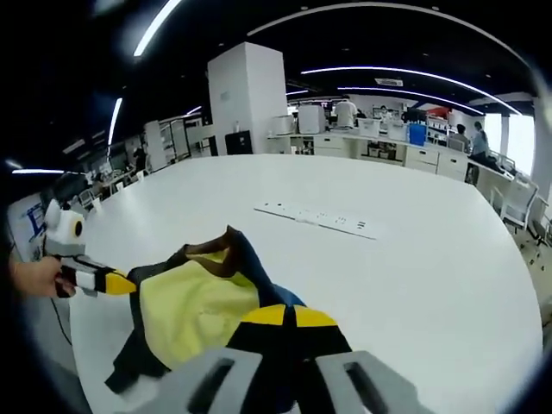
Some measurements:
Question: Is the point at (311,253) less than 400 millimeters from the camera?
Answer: yes

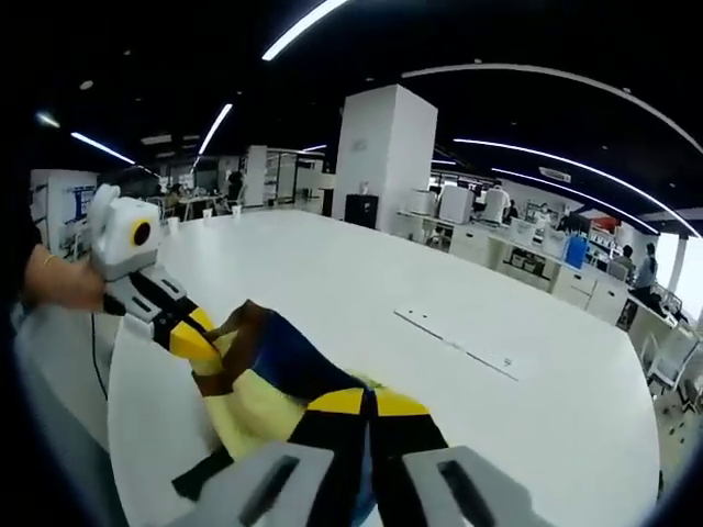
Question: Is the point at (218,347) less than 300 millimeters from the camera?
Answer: yes

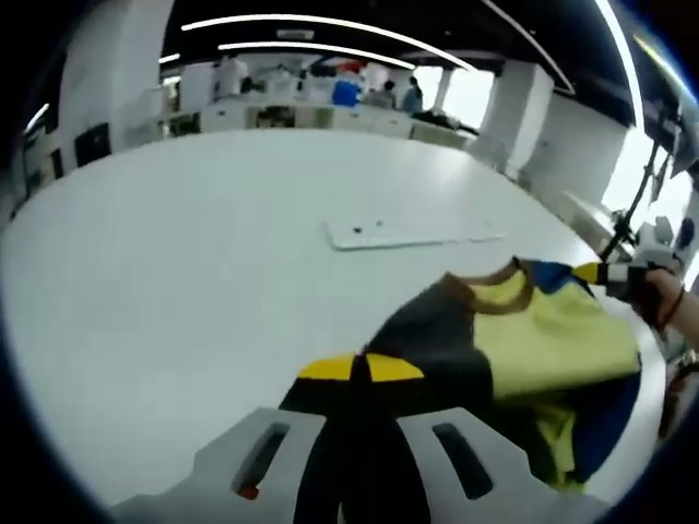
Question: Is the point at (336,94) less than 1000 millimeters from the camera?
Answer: no

